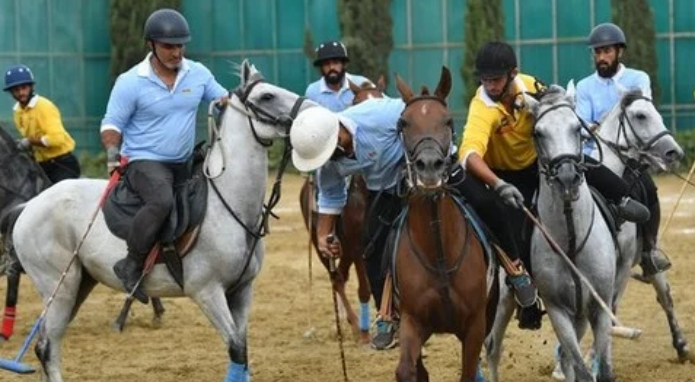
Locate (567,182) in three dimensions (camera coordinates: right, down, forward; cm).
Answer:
(127, -5, 954)

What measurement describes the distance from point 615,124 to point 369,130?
2.92 meters

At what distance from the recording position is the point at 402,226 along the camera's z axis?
385 inches

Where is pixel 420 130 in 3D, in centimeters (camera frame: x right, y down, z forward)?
(40, -34, 921)

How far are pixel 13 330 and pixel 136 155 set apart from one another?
20.3 ft

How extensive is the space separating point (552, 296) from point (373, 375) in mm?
3546

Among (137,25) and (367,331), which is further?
(137,25)

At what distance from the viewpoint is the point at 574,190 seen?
31.6 ft

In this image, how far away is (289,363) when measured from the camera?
14427mm

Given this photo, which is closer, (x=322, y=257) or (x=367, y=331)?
(x=322, y=257)

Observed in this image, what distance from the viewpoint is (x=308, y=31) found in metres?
43.5

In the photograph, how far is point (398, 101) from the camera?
404 inches

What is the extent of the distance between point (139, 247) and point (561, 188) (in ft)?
9.92

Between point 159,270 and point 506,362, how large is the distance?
368 centimetres

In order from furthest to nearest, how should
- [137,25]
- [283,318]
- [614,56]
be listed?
[137,25]
[283,318]
[614,56]

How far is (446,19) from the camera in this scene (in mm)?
44648

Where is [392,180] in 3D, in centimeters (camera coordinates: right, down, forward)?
(28, -7, 1037)

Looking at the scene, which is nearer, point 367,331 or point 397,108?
point 397,108

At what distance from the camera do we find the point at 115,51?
147 feet

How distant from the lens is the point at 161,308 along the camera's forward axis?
1726cm

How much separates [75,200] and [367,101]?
2.63 metres

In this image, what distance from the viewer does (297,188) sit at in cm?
3938

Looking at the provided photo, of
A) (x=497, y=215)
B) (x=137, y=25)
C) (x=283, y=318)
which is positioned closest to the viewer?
(x=497, y=215)
